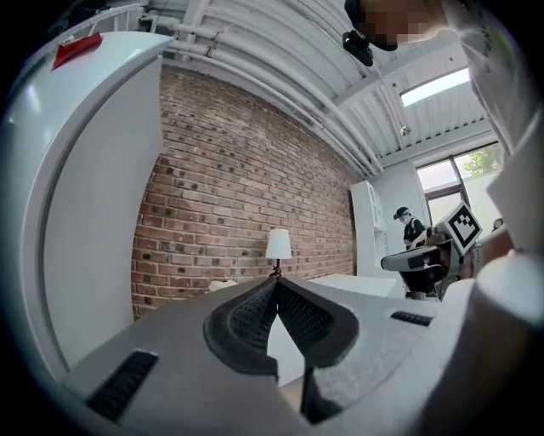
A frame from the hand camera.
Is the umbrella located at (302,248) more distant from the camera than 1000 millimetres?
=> I can't find the umbrella in this picture.
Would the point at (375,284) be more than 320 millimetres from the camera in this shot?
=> Yep.
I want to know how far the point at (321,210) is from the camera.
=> That's 1267 millimetres.
